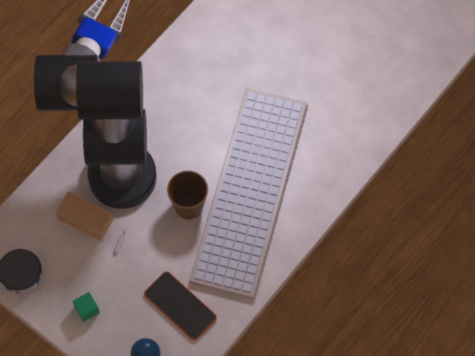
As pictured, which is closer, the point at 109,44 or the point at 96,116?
the point at 96,116

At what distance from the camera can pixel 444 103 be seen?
374.8 centimetres

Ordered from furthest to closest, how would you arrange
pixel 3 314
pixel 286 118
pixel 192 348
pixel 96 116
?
pixel 3 314 > pixel 286 118 > pixel 192 348 > pixel 96 116

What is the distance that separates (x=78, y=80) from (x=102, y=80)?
0.137 ft

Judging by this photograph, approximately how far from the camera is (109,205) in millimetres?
2761

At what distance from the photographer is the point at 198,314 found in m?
2.677

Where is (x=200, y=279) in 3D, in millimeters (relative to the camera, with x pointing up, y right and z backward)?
(-197, -71, -2697)

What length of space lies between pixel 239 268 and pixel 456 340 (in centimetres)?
98.5

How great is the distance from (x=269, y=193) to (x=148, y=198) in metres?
0.241

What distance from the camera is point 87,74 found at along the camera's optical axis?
96.66 inches

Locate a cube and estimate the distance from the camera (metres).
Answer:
(86,306), 2.651 metres

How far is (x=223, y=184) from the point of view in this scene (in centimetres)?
277.3

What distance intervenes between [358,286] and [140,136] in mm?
1152

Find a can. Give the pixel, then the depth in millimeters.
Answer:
(20,271), 2679 millimeters

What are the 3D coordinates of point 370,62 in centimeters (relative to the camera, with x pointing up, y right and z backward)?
(24.0, 27.7, -290.0)

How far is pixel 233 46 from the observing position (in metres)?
2.913

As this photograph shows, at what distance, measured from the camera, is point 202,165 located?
280.7 cm

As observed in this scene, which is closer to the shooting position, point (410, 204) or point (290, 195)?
point (290, 195)

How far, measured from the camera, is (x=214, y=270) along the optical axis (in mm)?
2702
